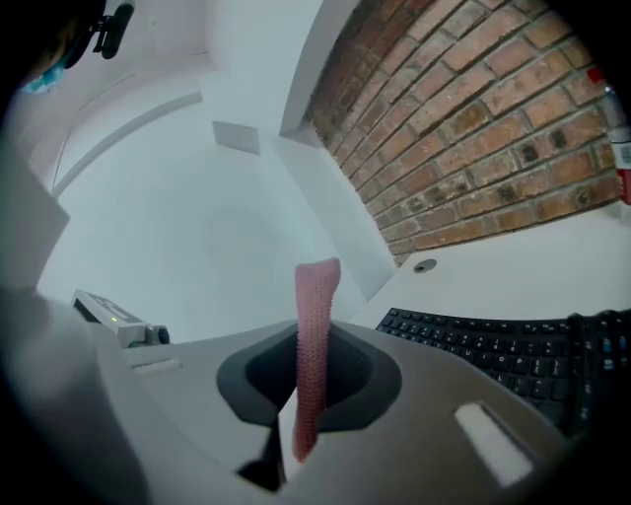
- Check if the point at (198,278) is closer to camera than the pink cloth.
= no
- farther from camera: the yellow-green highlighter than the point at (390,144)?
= no yellow-green highlighter in view
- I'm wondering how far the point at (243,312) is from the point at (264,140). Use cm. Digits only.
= 69.7
